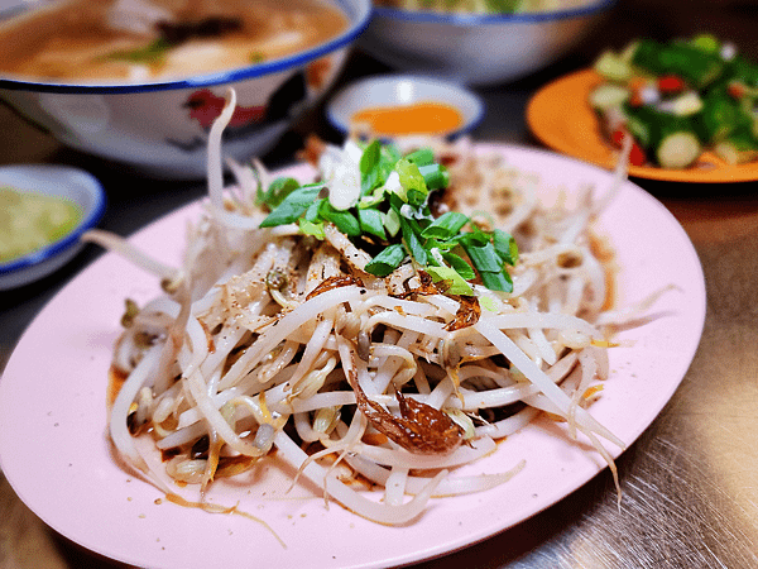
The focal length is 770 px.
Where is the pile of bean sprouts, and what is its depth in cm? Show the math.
Position in the image: (363, 344)
Opposite edges: (116, 367), (613, 318)
Size in pixels = √((613 − 116)² + (367 − 318)²) = 499 px
Actual size ≈ 16.5 cm
Distance from the camera = focal length × actual size / size in pixels = 770 × 16.5 / 499 = 25.5 cm
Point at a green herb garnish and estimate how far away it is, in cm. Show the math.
Position in the image: (399, 221)
Opposite edges: (276, 181), (516, 262)
Size in pixels = √((516 − 276)² + (262 − 181)²) = 253 px
Actual size ≈ 8.6 cm
Distance from the camera = focal length × actual size / size in pixels = 770 × 8.6 / 253 = 26.2 cm
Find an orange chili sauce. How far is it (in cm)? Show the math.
Position in the image: (409, 119)
Opposite edges: (351, 119), (463, 118)
Size in pixels = √((463 − 351)² + (119 − 118)²) = 112 px
Actual size ≈ 6.0 cm
Distance from the camera = focal length × actual size / size in pixels = 770 × 6.0 / 112 = 41.2 cm
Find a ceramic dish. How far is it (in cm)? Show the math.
Position in the image: (403, 97)
Opposite edges: (332, 97), (483, 103)
Size in pixels = √((483 − 332)² + (103 − 97)²) = 151 px
Actual size ≈ 8.6 cm
Distance from the camera = focal length × actual size / size in pixels = 770 × 8.6 / 151 = 43.9 cm
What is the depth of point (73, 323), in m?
0.28
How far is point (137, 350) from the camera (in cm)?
27.8
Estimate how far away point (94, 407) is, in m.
0.26
